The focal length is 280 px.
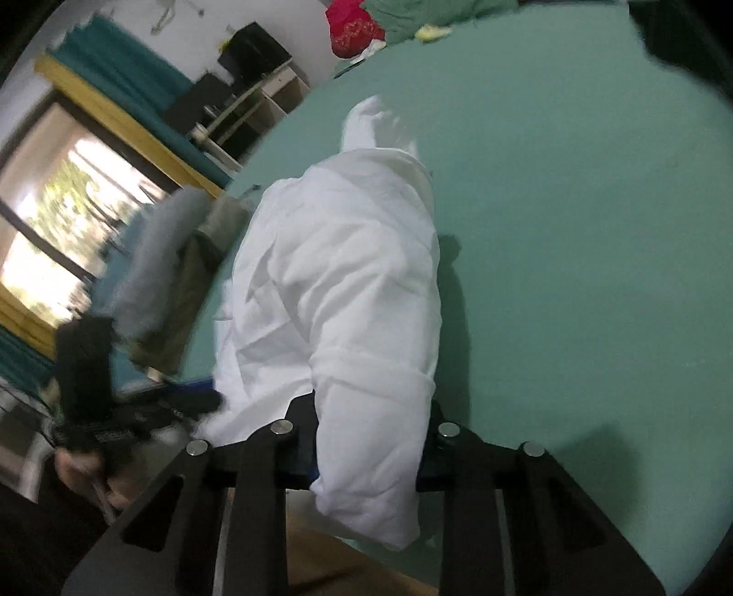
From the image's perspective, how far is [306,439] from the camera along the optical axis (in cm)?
7.6

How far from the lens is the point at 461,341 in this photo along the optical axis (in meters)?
0.138

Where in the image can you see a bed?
(571,206)

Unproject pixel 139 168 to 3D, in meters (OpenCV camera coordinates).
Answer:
(-1.416, -0.851, 1.195)

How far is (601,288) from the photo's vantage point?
102mm

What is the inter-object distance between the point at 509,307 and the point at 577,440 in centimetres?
7.5

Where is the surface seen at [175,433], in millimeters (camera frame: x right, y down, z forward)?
(-144, 99, 163)

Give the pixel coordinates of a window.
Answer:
(51,230)

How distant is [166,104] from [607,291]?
7.288 ft

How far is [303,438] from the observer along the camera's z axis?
77 mm

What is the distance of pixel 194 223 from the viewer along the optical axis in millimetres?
376

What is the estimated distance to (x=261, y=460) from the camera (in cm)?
6.2

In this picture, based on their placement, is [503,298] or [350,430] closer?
[350,430]

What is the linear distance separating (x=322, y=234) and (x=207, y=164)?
170.0cm

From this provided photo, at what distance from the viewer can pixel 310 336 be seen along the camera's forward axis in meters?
0.090

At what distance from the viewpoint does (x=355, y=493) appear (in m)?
0.064

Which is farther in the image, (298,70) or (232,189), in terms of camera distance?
(298,70)

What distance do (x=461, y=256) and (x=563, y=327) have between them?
76 mm

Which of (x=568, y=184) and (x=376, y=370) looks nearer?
(x=376, y=370)
